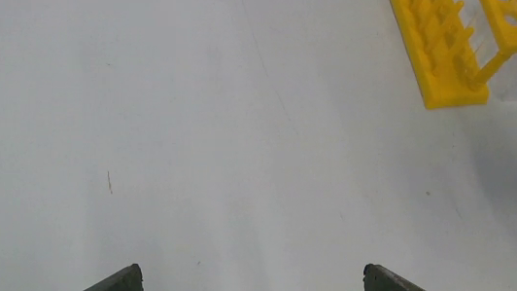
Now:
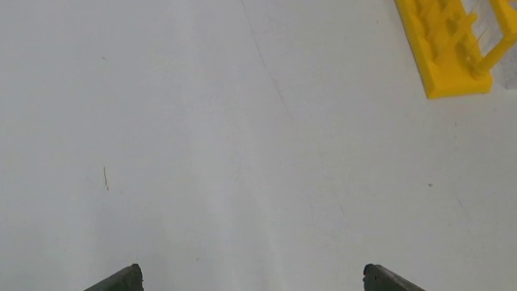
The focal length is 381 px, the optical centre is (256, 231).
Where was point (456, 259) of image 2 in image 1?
[453, 266]
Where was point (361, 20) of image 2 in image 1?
[361, 32]
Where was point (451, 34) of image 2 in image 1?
[449, 47]
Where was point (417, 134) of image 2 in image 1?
[415, 143]
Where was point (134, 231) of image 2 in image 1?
[137, 234]
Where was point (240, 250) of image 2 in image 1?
[241, 254]
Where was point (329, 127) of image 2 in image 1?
[330, 136]
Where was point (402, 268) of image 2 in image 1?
[400, 274]
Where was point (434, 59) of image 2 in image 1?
[433, 71]
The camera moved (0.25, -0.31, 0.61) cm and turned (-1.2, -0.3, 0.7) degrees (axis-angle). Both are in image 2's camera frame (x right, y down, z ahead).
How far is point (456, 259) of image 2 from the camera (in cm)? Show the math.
In image 1: (453, 266)
Lens distortion: small
Without the rotation = (453, 266) rotated by (1.2, 0.3, -0.7) degrees = (456, 256)
Shift in y = 256 − 259 = -3 px, too small to triangulate
Depth ≈ 38.2 cm
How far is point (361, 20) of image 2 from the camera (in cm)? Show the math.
In image 1: (361, 32)
Lens distortion: small
Without the rotation = (361, 32) rotated by (1.2, 0.3, -0.7) degrees = (362, 20)
Shift in x = 362 − 361 = 1 px, too small to triangulate
Depth ≈ 45.7 cm
